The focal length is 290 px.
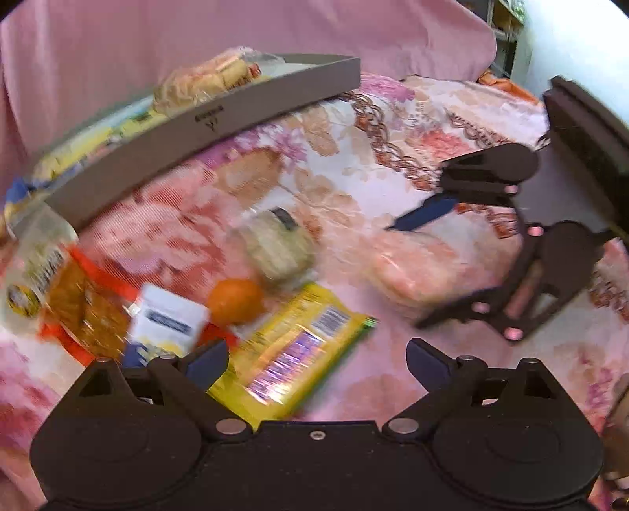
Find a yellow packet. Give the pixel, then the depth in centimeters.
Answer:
(291,354), 16.4 centimeters

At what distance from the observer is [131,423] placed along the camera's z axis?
5.2 cm

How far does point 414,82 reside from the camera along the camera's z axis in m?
0.48

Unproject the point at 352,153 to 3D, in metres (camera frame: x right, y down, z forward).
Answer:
(0.034, -0.116, 0.272)

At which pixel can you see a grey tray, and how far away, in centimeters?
[236,114], 19.5 centimeters

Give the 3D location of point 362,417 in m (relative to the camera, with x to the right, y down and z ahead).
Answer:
(0.026, 0.086, 0.155)

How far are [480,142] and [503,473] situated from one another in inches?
16.68

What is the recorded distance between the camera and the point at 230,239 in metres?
0.21

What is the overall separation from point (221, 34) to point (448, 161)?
0.42 metres

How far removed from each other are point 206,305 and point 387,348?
4.63 inches

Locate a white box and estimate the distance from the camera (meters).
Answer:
(169, 322), 0.154 meters

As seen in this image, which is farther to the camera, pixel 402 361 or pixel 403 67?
pixel 403 67

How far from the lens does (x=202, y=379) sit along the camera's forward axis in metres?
0.10

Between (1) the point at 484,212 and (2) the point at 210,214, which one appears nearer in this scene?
(2) the point at 210,214

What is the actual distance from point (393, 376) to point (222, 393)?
0.10 metres

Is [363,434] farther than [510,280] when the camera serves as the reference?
No

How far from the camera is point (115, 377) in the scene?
68 mm

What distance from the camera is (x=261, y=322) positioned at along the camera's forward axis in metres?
0.18

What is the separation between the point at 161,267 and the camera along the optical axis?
0.18 metres

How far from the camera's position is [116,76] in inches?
10.22

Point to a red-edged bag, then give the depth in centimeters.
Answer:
[83,307], 13.4 centimeters
